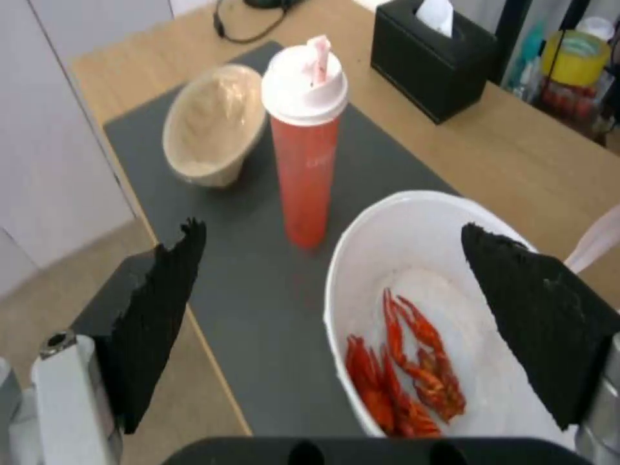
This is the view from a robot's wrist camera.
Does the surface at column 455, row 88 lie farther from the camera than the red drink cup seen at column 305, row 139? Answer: yes
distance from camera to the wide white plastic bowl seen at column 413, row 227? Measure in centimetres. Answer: ~38.5 centimetres
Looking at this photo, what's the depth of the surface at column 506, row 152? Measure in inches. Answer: ~21.8 inches
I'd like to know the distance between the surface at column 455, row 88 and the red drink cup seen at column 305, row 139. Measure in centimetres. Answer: ~37.4 centimetres
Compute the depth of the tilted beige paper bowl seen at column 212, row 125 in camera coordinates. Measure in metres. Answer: ~0.538 metres
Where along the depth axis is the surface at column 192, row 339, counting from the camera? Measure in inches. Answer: ~44.1 inches
